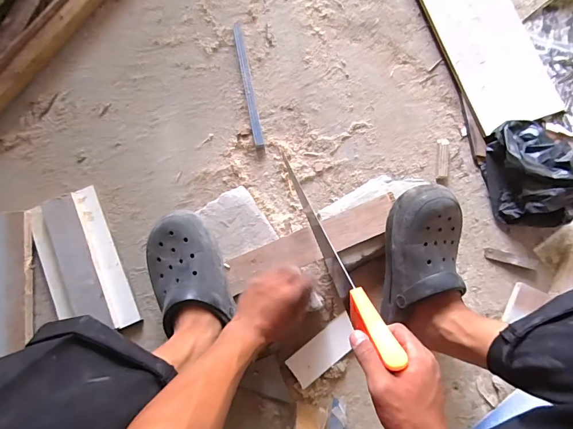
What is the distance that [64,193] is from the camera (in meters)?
0.68

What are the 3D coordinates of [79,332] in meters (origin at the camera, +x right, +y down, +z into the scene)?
(-0.215, 0.123, 0.376)

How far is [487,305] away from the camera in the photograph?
25.97 inches

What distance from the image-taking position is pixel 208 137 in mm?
711

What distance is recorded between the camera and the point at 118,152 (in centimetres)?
71.2

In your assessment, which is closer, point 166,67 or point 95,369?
point 95,369

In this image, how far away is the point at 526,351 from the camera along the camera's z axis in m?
0.43

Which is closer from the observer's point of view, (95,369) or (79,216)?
(95,369)

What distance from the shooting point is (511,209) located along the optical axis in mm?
657

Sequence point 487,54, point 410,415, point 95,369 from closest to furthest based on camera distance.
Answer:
point 410,415
point 95,369
point 487,54

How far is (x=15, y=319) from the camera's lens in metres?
0.63

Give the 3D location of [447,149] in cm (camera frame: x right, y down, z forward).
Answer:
(31.0, -12.5, 69.5)

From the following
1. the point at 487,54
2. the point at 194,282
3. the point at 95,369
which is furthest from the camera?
the point at 487,54

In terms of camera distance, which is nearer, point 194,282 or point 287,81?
point 194,282

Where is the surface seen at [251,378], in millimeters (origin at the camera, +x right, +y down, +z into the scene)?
(-59, 278, 612)

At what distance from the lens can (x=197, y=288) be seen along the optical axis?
0.51 m

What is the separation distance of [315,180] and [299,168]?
37mm

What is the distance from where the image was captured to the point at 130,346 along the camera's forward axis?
15.66 inches

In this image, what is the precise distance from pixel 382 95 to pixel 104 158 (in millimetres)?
564

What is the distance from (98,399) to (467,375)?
598 millimetres

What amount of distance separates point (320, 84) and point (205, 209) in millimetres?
345

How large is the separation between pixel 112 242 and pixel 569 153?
819 millimetres

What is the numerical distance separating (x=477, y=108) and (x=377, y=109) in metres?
0.19
